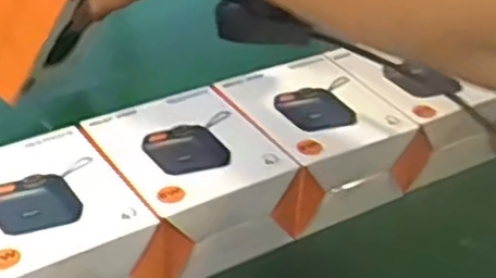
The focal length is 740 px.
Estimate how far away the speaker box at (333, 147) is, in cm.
53.0
